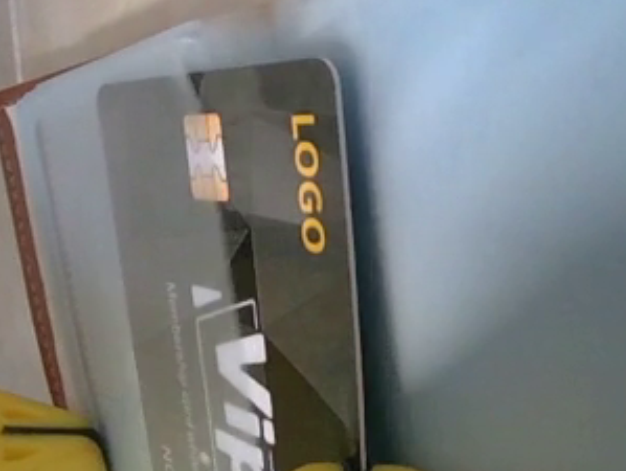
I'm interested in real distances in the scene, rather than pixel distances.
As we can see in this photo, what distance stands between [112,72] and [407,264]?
0.059 meters

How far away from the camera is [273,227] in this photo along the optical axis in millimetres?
99

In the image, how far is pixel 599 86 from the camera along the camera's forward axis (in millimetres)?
69

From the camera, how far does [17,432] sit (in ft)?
0.472

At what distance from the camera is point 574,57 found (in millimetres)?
70

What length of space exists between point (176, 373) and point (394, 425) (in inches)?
1.59

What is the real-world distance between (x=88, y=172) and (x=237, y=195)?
0.131 ft

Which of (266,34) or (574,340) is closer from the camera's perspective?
(574,340)

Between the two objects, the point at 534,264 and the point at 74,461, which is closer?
the point at 534,264

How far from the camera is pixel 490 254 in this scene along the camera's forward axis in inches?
3.15

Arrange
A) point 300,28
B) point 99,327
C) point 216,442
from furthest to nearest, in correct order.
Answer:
point 99,327 > point 216,442 > point 300,28

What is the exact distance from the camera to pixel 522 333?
0.079 metres

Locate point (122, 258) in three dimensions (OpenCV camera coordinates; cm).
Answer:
(-2.9, 0.3, 12.9)

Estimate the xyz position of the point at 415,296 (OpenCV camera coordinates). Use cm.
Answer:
(1.1, 0.6, 8.8)

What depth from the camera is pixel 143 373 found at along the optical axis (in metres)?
0.130

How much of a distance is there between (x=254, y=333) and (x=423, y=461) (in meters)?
0.027

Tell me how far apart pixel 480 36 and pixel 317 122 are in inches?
0.86

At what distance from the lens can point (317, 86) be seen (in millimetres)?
90

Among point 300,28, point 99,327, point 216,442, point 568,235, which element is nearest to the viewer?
point 568,235

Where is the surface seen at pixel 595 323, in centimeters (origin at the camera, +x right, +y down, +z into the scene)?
(2.5, 0.8, 7.3)

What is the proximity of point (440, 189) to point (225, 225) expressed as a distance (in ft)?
0.111

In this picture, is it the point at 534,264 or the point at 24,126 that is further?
the point at 24,126

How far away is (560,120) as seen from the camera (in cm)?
7.2
